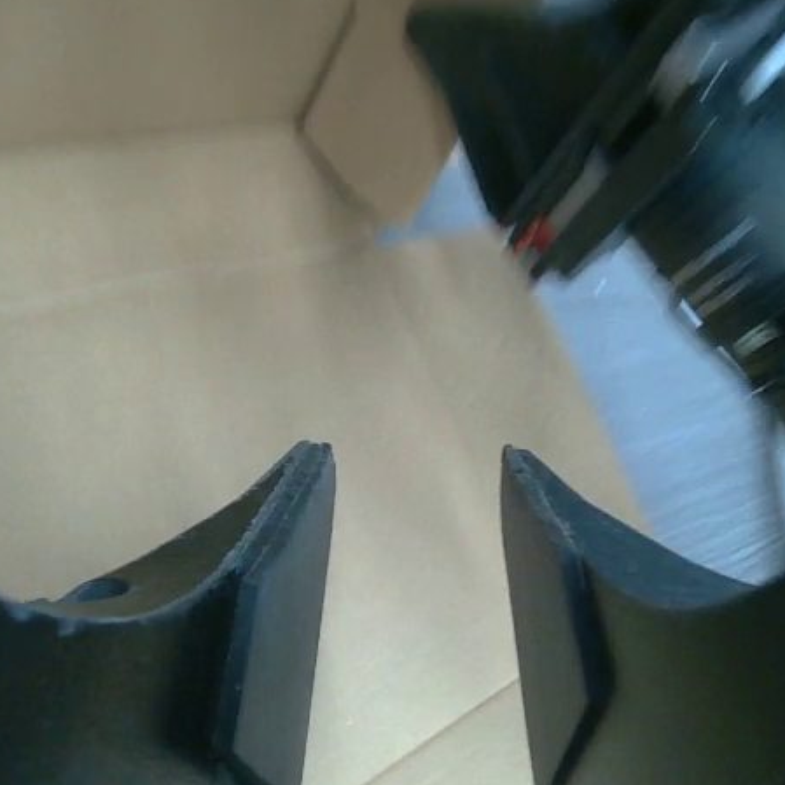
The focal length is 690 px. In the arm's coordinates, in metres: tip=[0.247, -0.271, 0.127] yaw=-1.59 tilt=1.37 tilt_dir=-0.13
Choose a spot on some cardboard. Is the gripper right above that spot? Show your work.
Cardboard: pixel (137, 292)
Going straight down, the gripper lands at: (261, 563)
Offset right in the picture ~ -0.057 m
Offset up in the picture ~ 0.091 m
Picture right, in the arm's axes = (cos(yaw), sin(yaw)) = (cos(-1.59), sin(-1.59)) = (-0.019, -1.000)
Picture up, in the arm's axes = (-sin(yaw), cos(yaw)) = (1.000, -0.019)
Move = offset right * picture right + offset up * picture up = -0.057 * (-0.019, -1.000) + 0.091 * (1.000, -0.019) = (0.092, 0.055) m
New position = tip + move = (0.247, -0.271) + (0.092, 0.055) = (0.339, -0.216) m
Distance to move = sqrt(0.092**2 + 0.055**2) = 0.107 m
Lined up (within 0.02 m)? 0.107 >= 0.02, so no
